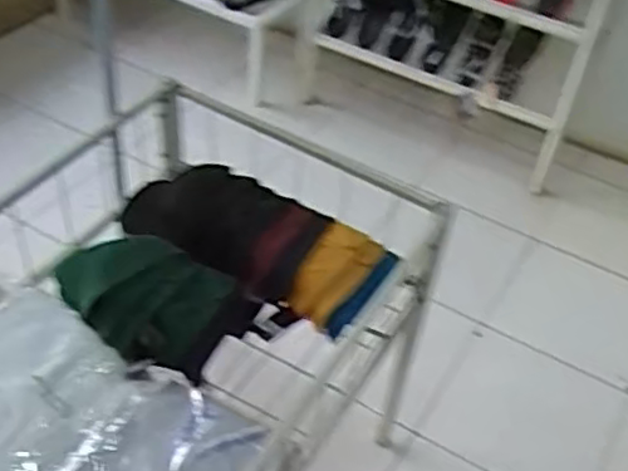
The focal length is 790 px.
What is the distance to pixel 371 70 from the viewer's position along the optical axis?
250.4 cm

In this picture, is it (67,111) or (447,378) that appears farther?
(67,111)

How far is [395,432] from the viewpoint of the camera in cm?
174.4

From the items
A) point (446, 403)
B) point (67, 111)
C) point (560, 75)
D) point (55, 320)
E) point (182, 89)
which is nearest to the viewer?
point (55, 320)

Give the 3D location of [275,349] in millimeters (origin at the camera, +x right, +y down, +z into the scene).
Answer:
(-63, 190, 1300)

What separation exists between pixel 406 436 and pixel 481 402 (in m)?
0.262

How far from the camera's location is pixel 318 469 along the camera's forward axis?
1713mm

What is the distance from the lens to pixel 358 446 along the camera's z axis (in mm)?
1734

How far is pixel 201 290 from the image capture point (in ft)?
4.163

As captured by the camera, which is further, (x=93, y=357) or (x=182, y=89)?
(x=182, y=89)

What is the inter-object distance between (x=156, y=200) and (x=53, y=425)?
0.522 metres

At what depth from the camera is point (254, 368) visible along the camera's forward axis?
4.314ft

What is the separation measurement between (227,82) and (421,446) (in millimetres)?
1448

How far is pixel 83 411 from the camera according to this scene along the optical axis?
3.801ft

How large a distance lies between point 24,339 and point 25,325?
0.078 ft

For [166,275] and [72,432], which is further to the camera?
[166,275]

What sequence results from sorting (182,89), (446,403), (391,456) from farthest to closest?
(446,403), (391,456), (182,89)

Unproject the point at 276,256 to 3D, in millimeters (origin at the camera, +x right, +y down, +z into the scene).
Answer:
(-64, 37, 1359)

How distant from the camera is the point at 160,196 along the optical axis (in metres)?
1.515

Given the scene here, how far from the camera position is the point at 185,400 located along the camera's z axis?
1.185 meters

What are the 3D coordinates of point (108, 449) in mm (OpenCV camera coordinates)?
(-293, 305, 1116)

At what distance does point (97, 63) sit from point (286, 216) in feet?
4.691

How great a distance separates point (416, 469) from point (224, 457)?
0.743 meters
